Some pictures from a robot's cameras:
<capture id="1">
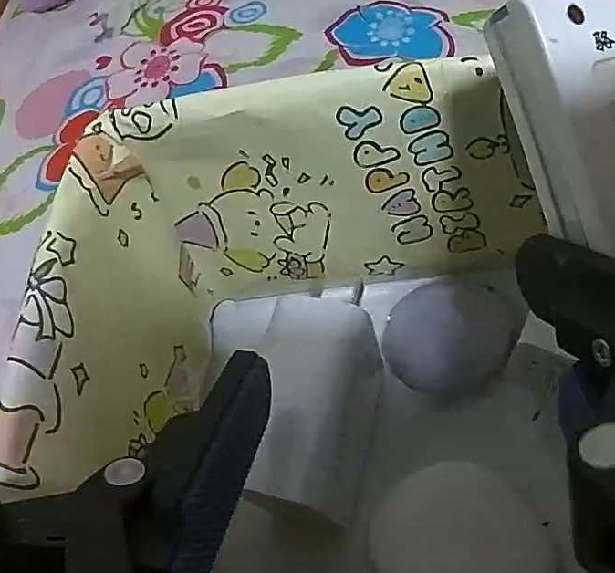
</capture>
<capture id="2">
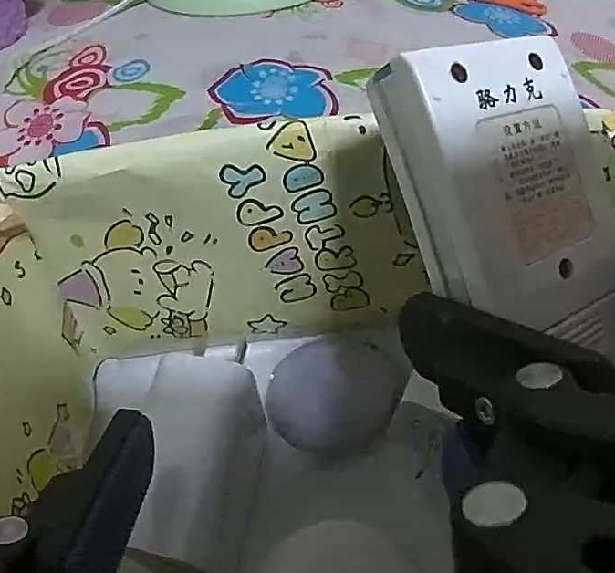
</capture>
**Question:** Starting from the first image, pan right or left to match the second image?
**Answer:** right

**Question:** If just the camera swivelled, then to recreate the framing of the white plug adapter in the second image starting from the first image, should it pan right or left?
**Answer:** right

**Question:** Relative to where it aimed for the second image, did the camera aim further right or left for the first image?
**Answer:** left

